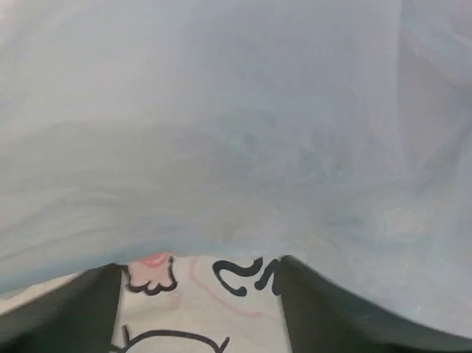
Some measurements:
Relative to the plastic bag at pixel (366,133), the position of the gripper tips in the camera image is lower.
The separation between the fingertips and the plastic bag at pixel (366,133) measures 5.2 in.
